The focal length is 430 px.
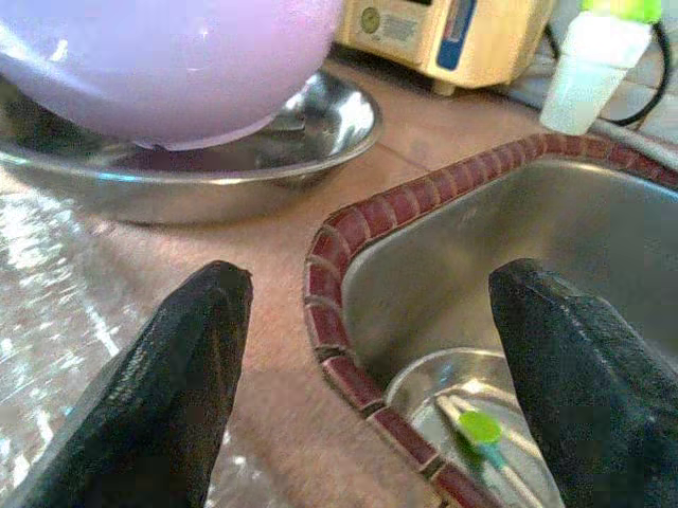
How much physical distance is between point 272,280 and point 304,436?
0.059 m

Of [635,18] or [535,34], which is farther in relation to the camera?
[535,34]

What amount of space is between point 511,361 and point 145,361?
72 millimetres

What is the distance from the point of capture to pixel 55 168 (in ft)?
0.390

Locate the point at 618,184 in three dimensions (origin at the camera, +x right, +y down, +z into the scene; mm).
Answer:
(210, -48, 317)

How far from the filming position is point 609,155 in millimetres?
326

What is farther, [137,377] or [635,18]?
[635,18]

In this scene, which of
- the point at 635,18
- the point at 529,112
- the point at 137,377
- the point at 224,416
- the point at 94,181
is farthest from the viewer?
the point at 529,112

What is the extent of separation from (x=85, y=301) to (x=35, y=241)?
0.037 metres

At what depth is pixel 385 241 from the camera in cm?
20.1

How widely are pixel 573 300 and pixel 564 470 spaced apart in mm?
29

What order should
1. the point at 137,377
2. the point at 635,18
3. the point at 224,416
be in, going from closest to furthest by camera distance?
the point at 137,377 < the point at 224,416 < the point at 635,18

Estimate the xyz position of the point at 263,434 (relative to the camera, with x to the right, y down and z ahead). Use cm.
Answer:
(-1.9, 4.6, 10.6)

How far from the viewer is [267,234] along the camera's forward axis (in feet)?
0.564

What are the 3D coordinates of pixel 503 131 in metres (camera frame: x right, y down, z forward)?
(0.125, -0.089, 0.320)

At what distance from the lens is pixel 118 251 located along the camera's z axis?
150 mm

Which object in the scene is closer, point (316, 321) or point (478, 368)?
point (316, 321)

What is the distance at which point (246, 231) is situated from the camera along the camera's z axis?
0.560 ft

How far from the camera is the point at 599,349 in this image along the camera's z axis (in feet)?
0.211

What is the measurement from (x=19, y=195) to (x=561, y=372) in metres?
0.193

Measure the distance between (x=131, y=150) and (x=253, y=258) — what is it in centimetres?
8.9

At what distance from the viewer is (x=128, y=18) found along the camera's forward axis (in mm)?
117

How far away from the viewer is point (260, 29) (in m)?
0.132
